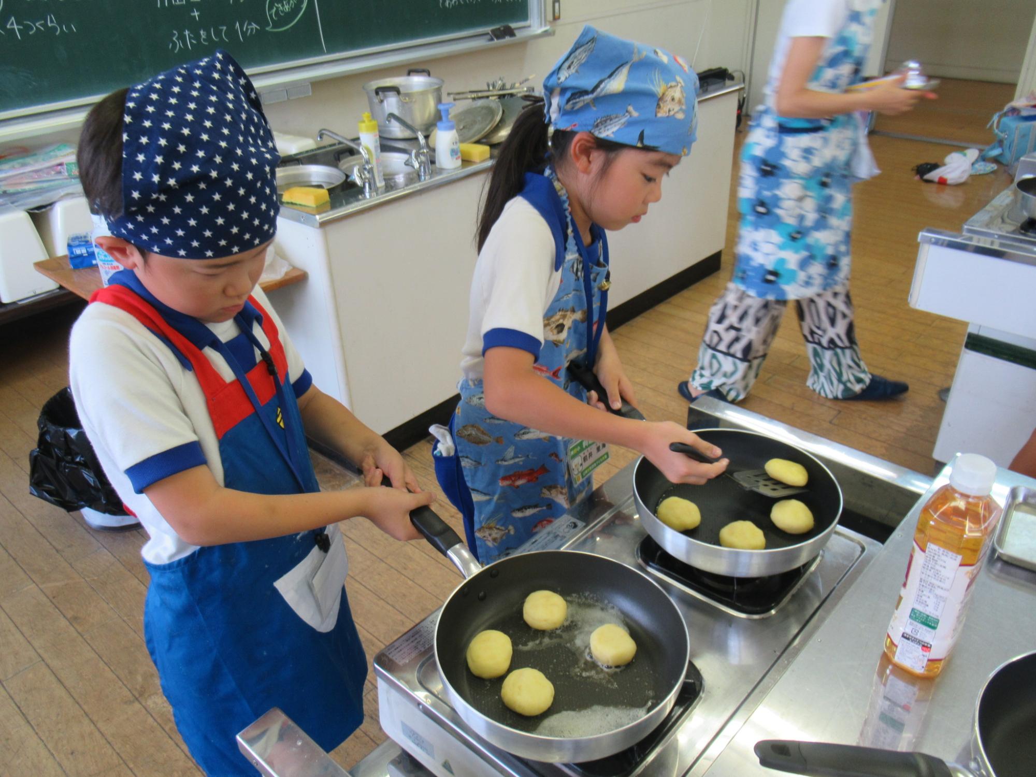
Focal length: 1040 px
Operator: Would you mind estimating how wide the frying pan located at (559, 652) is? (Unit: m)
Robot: 0.24m
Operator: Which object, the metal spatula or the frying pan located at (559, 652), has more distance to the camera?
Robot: the metal spatula
